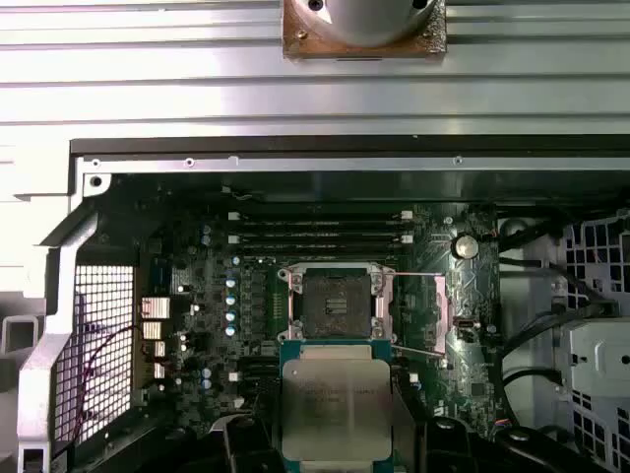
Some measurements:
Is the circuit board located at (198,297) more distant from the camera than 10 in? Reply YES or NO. YES
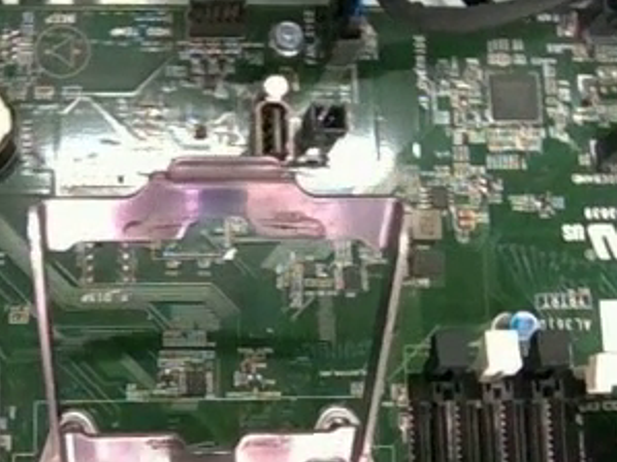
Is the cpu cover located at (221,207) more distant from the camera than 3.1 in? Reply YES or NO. YES
